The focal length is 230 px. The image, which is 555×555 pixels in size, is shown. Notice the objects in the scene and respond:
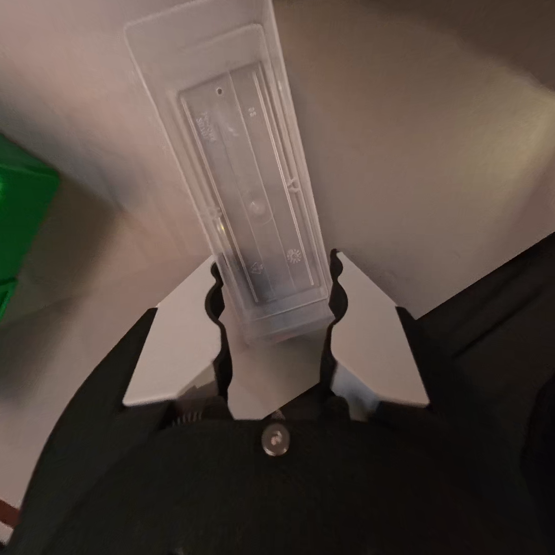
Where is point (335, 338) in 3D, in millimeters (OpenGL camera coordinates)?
(19, -20, -77)

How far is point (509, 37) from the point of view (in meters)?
0.12

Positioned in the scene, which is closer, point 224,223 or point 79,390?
point 79,390

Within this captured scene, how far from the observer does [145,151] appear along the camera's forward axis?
133 millimetres

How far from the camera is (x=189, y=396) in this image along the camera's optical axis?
0.208 ft

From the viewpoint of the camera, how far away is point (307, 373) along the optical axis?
0.18 m

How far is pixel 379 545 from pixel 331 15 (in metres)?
0.20

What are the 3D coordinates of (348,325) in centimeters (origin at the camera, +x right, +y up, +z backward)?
(2.5, -1.7, -8.2)

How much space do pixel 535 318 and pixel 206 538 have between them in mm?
257

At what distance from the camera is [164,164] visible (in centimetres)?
13.6

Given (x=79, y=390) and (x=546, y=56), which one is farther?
(x=546, y=56)

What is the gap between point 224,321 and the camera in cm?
16.8

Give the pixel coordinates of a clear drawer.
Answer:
[240, 168]

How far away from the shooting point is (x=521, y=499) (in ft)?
0.14

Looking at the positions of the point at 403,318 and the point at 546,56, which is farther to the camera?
the point at 546,56

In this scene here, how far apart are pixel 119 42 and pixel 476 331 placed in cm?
29.4

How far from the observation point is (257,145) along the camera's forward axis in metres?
0.13

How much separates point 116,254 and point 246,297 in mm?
87
